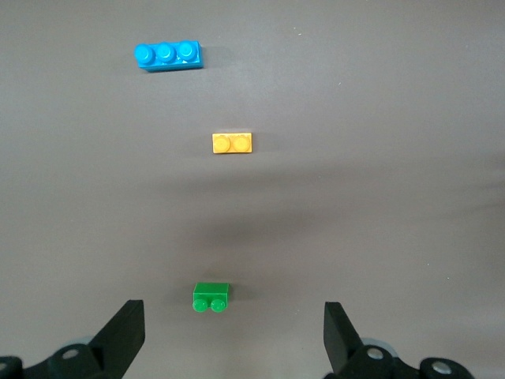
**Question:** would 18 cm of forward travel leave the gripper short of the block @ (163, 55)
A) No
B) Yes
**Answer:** B

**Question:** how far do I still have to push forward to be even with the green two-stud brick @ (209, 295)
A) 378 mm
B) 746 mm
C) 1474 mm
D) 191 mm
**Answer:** A

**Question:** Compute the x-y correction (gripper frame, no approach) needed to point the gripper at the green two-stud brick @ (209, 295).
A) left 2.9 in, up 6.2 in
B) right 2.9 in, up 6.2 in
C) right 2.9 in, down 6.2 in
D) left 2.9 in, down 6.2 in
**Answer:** D

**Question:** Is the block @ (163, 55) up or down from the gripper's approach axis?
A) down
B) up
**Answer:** B

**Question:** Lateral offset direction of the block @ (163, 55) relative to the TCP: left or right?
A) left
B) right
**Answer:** A

